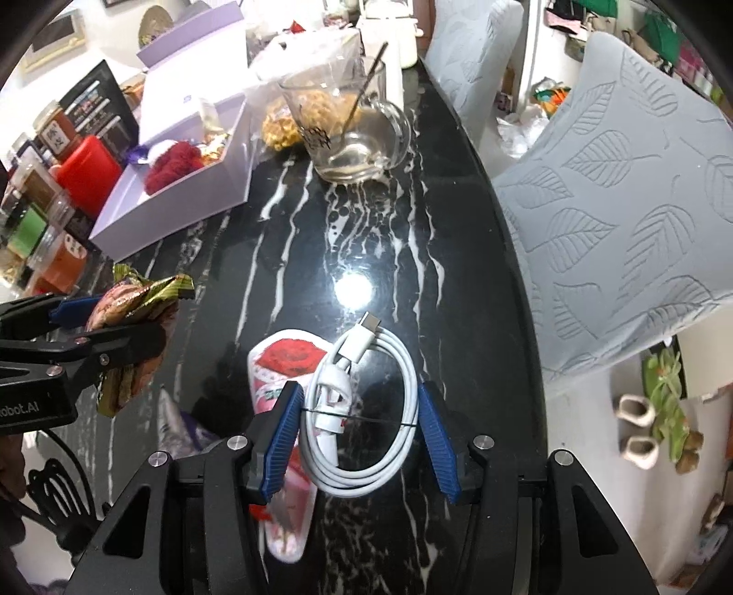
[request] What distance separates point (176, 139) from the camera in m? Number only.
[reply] 0.331
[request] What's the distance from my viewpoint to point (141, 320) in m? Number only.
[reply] 0.103
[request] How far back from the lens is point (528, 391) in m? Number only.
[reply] 0.157
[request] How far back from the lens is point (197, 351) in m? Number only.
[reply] 0.200
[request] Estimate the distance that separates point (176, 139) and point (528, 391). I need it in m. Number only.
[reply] 0.569
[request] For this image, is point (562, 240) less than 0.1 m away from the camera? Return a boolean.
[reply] False
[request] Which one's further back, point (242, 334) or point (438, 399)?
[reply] point (242, 334)
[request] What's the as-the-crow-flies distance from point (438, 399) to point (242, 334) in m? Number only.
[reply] 0.155
